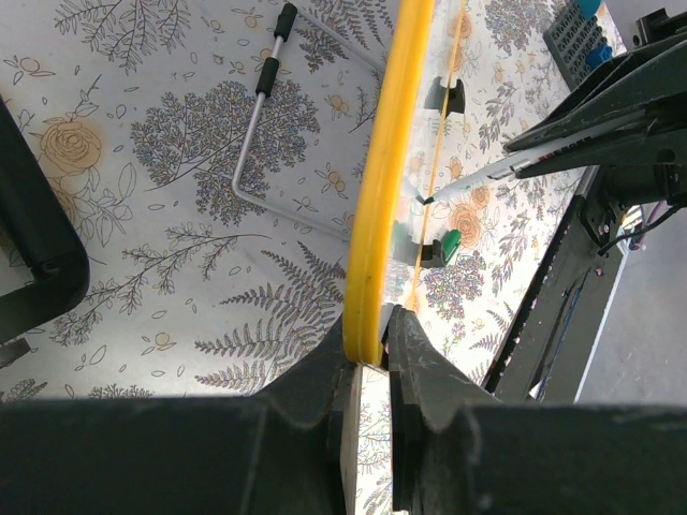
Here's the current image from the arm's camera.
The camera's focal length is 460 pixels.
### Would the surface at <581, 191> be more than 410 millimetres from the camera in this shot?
Yes

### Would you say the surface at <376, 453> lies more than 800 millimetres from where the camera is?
No

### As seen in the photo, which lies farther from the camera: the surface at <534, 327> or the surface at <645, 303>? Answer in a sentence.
The more distant is the surface at <645, 303>.

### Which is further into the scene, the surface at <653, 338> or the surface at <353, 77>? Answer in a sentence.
The surface at <653, 338> lies farther out.

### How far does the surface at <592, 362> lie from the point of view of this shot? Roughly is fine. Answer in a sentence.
I'd say 522 millimetres.

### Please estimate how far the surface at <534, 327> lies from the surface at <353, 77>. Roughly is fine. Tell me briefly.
Looks like 306 millimetres.

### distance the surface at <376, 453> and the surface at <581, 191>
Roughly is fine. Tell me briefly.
roughly 406 millimetres

